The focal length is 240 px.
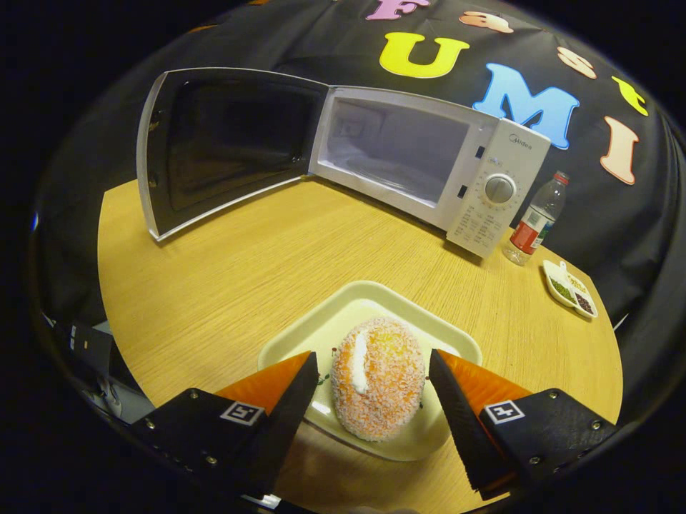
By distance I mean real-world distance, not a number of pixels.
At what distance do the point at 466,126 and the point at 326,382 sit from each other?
0.38m

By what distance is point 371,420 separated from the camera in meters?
0.10

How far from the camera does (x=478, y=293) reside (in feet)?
0.87

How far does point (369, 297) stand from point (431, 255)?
5.73 inches

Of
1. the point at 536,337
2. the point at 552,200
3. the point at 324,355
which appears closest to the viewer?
the point at 324,355

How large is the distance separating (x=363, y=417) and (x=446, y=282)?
22.5 cm

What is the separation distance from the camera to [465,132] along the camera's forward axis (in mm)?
248

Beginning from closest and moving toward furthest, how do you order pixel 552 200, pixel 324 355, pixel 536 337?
pixel 324 355 → pixel 536 337 → pixel 552 200

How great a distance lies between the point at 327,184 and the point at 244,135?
0.22 m

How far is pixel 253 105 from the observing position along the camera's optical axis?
23.2cm

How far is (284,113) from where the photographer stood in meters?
0.29

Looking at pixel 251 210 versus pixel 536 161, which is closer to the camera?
pixel 536 161

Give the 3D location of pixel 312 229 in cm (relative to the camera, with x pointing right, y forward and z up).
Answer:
(-4.2, 31.3, 4.3)

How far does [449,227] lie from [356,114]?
0.916 feet

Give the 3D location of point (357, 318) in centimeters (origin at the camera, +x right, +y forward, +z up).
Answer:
(1.3, 20.7, -6.5)

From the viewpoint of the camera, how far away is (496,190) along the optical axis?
9.50 inches

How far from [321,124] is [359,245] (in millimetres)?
279

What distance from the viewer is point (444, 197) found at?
12.62 inches

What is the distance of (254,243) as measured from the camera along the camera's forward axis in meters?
0.27

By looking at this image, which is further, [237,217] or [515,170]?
[237,217]

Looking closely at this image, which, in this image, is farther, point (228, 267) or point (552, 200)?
point (552, 200)

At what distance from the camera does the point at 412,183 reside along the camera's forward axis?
0.35 metres

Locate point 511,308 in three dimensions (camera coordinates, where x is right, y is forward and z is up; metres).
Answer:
(0.230, 0.247, -0.081)
